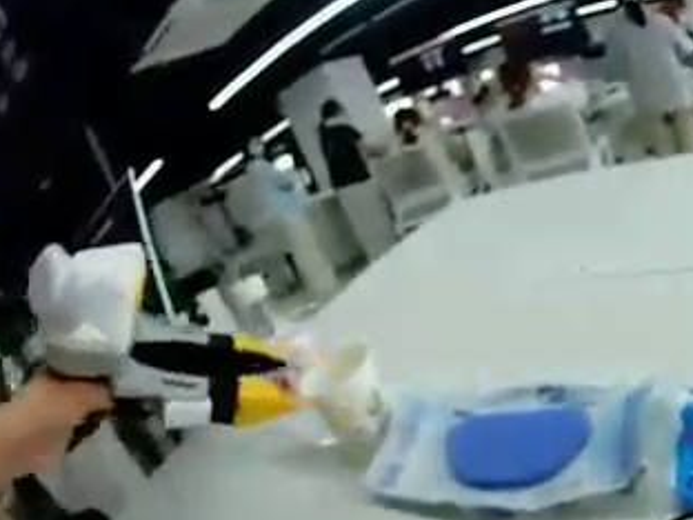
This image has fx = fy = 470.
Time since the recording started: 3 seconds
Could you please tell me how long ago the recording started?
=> 3 seconds.
depth from camera for the point at (336, 390)
Answer in m.
=> The camera is 0.38 metres from the point at (336, 390).
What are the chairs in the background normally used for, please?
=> Sitting on.
From this vantage point, how far off is the point at (523, 285) (m)?
=> Roughly 0.56 metres from the viewpoint.
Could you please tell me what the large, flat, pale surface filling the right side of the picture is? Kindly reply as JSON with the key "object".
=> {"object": "table"}
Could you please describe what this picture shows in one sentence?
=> A hand at the left and a white, black and yellow gripper-like device are near a pale cup-like object on a white table, with a blue-and-white soft package nearby and several people blurred in the background of a large indoor room.
Measure the point at (505, 30) to the point at (336, 390), straight line. Answer in m.
=> Roughly 3.38 metres.
